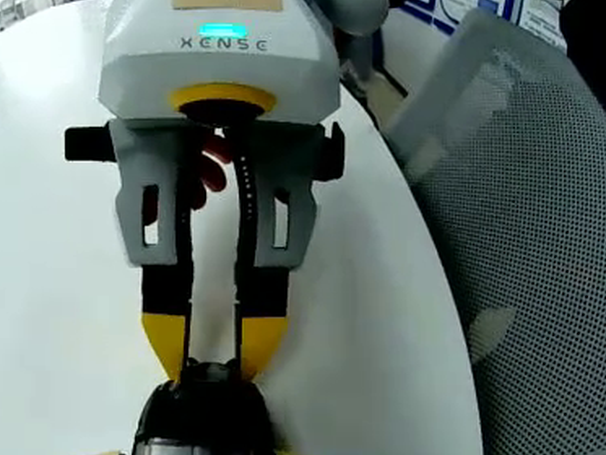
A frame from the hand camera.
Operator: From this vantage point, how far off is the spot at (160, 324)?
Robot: 0.146 meters
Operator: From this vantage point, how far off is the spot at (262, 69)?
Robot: 0.079 meters
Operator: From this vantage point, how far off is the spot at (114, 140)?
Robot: 0.131 meters
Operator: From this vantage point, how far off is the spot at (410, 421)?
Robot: 0.175 meters
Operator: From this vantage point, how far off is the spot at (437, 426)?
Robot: 0.176 meters
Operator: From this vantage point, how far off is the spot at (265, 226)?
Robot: 0.148 meters
